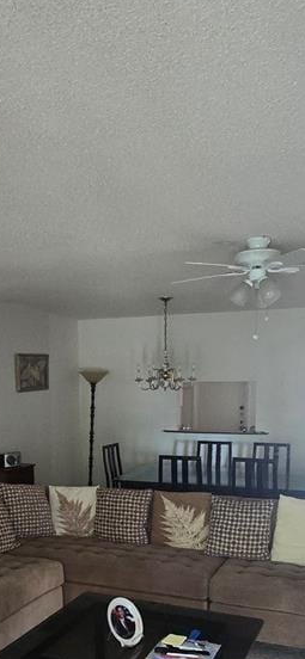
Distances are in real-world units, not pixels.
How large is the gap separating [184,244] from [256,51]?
6.22 ft

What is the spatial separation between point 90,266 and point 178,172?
68.6 inches

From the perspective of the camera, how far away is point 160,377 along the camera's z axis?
6.02 meters

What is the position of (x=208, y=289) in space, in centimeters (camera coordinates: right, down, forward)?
(45, -28, 507)

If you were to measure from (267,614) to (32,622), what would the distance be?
137 cm

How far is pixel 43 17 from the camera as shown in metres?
1.40

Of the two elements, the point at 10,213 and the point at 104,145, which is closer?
the point at 104,145

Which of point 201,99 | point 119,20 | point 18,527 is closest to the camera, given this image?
point 119,20

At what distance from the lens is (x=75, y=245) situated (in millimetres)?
3411

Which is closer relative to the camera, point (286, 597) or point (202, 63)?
point (202, 63)

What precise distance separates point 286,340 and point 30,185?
177 inches

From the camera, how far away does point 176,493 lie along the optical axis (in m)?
4.01

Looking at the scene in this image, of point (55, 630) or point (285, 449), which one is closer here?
point (55, 630)

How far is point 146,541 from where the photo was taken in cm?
394

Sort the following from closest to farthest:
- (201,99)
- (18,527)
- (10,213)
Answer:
(201,99) → (10,213) → (18,527)

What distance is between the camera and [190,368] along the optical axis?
268 inches

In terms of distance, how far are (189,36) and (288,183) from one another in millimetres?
1116

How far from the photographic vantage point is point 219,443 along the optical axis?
5533 mm

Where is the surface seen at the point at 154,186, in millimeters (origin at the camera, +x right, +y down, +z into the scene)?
(-1, -530, 2523)

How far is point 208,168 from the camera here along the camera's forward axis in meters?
2.35

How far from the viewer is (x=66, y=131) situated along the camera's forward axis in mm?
1979

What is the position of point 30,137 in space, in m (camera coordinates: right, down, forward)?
(-0.39, -0.57, 2.01)

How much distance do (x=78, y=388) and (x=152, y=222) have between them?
444cm
